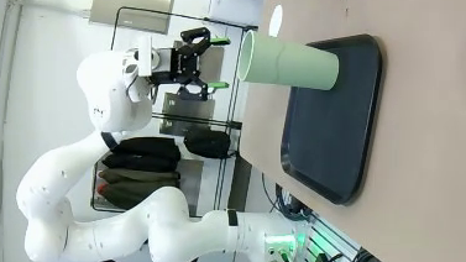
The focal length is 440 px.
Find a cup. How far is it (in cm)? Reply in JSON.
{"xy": [271, 61], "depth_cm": 68.8}
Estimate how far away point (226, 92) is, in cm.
451.7
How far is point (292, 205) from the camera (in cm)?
117.3
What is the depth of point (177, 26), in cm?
435.0
